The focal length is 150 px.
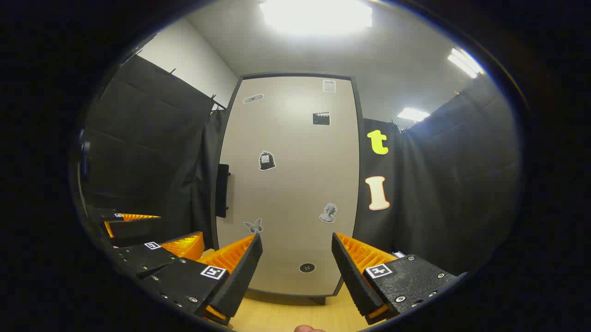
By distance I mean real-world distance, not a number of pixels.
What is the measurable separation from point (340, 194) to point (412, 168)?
0.897 m

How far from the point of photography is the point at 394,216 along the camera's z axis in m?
0.861

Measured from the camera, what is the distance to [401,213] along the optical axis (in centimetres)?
79.8

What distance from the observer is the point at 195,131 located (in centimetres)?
104.2

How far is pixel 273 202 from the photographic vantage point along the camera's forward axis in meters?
0.339

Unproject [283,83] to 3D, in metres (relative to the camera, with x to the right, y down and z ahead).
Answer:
(-0.039, -0.302, 0.382)

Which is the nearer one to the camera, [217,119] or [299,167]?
[299,167]

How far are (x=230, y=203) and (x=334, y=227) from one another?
0.269m

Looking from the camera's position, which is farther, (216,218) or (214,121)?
(214,121)

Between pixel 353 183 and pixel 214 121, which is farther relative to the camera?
pixel 214 121

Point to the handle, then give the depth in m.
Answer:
(222,190), 0.318 m

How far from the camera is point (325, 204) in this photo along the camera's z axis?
1.064 feet

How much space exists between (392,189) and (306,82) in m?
1.051

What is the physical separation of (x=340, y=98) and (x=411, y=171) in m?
0.886

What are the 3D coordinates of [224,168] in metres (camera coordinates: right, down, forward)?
(-0.171, -0.002, 0.324)

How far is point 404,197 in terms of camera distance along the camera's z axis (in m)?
0.815

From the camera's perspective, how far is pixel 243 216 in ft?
1.122

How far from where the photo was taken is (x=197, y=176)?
98.4 cm
